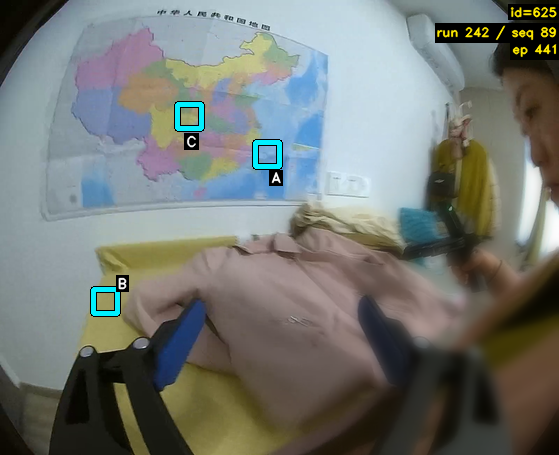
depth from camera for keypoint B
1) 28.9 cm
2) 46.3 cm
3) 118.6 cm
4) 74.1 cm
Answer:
1
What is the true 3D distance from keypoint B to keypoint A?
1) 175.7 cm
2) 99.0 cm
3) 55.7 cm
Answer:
3
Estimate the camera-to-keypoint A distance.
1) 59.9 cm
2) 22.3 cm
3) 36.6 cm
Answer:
1
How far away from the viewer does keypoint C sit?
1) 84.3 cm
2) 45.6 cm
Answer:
2
